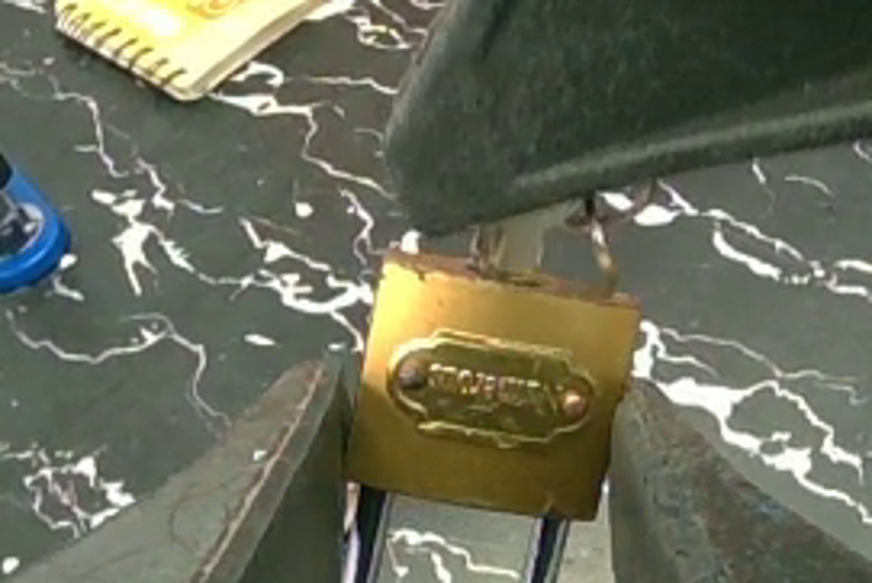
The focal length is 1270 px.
**Judging by the image, how wide do you think the small brass padlock at (497,372) is?**
2.7 cm

